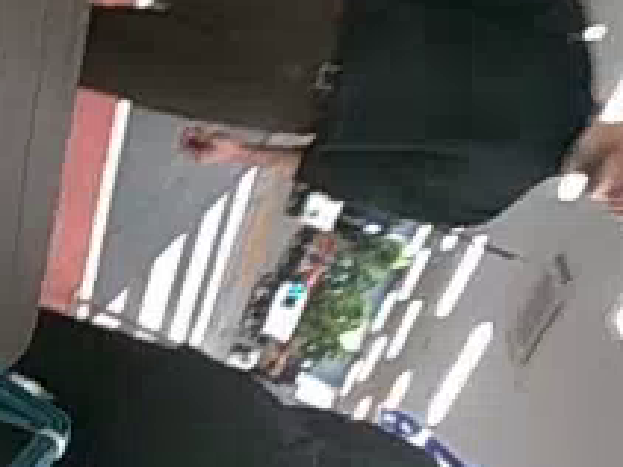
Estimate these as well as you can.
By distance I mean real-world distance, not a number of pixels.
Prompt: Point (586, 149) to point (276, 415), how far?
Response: 716 mm

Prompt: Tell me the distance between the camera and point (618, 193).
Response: 1162 mm

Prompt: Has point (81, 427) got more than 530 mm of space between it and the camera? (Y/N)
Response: Y

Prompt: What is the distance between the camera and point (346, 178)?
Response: 1274 mm

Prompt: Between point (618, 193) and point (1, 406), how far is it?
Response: 1078 mm

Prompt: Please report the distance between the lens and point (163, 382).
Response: 1166 mm

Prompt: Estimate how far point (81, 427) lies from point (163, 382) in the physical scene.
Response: 175 mm

